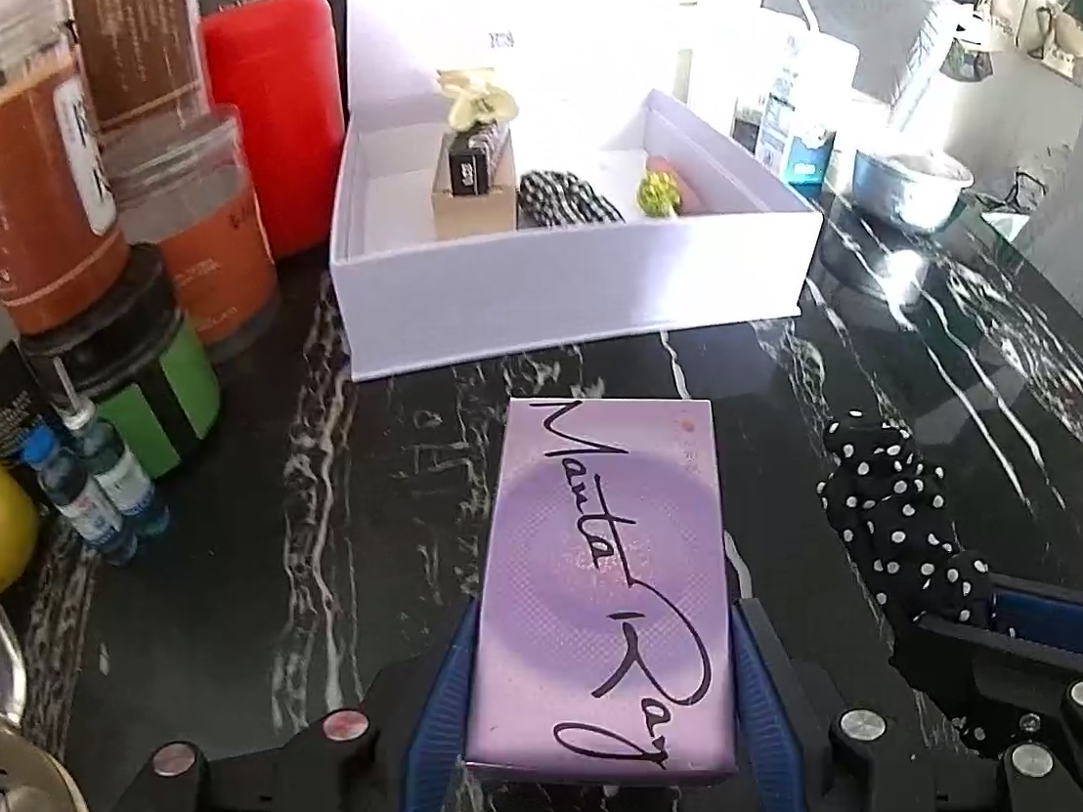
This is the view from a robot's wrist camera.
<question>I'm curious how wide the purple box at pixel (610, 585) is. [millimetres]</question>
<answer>About 49 mm</answer>
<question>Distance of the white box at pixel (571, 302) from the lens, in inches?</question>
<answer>About 10 in</answer>
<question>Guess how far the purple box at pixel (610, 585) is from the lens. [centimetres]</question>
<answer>About 12 cm</answer>
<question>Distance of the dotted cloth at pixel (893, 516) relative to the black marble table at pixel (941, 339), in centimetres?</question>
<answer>About 23 cm</answer>
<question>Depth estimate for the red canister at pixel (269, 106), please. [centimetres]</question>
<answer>About 24 cm</answer>
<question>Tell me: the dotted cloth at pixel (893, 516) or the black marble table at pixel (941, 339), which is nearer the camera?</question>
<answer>The dotted cloth</answer>
